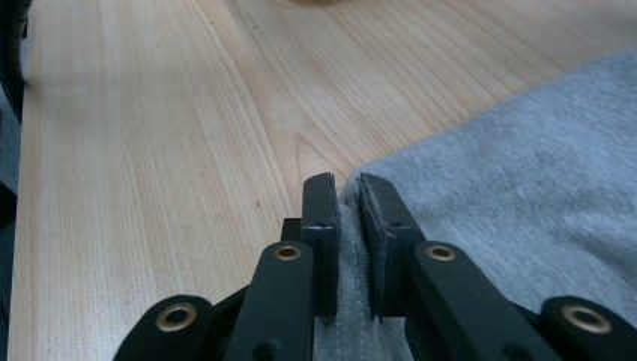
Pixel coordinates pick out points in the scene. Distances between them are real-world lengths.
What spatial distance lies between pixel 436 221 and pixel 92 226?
5.46 inches

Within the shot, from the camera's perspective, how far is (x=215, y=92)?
0.576 feet

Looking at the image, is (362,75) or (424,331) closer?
(424,331)

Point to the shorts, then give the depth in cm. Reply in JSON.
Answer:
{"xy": [526, 218], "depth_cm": 10.0}

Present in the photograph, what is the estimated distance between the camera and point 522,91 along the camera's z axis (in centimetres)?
15.6

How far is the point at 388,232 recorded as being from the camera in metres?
0.076

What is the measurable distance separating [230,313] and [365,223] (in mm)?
43

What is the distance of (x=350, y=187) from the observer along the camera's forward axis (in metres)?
0.118

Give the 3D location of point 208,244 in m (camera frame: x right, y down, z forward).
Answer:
(-0.043, 0.025, 0.129)

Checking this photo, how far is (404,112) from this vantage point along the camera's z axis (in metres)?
0.156

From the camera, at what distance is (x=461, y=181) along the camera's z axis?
0.373 feet

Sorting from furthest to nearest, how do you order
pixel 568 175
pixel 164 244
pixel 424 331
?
pixel 164 244 > pixel 568 175 > pixel 424 331

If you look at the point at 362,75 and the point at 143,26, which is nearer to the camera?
the point at 362,75

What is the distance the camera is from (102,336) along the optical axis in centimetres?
11.4

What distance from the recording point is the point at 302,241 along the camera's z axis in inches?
3.09

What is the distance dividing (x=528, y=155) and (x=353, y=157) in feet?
0.217

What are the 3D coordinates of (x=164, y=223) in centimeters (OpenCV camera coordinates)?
(-6.4, 1.8, 13.6)

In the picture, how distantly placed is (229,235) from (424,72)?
125 millimetres
